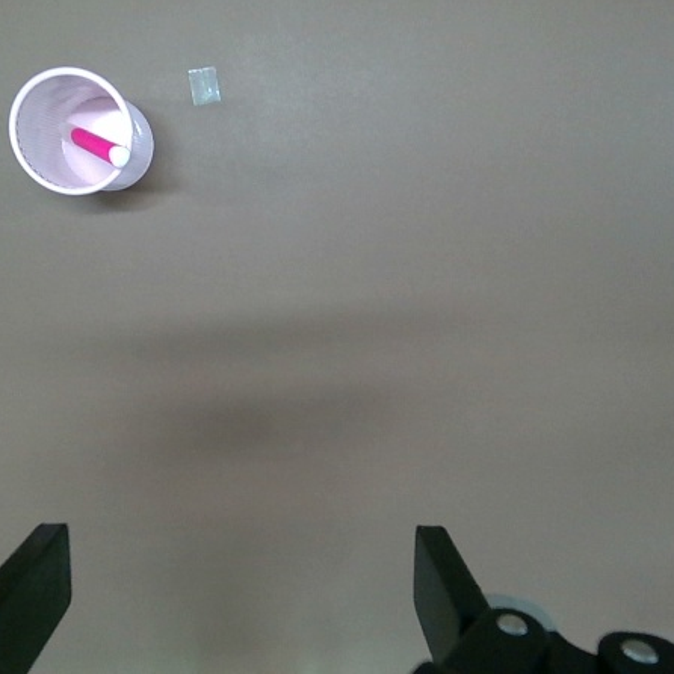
Fingertips to the pink marker @ <103, 148>: how far, in meters? Number only. 0.389
